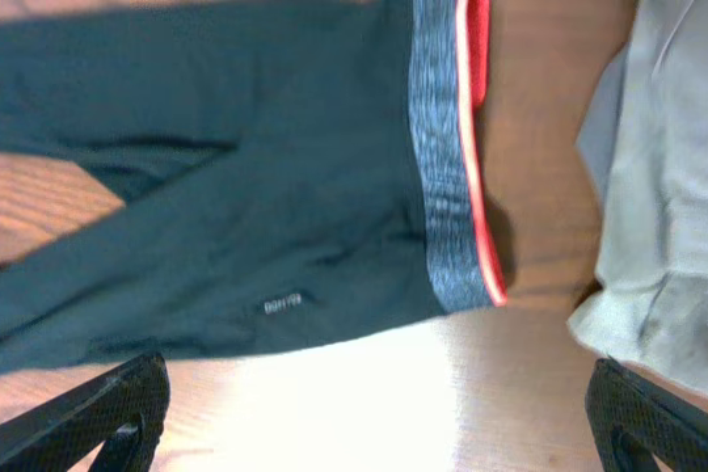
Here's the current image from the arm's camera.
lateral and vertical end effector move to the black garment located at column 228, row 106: Left by 14cm; up by 2cm
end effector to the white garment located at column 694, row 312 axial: 15cm
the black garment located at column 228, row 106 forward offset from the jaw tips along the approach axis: 32cm
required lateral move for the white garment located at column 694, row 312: Right
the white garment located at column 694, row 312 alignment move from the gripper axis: Right by 20cm; down by 9cm
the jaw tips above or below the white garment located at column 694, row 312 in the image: Below
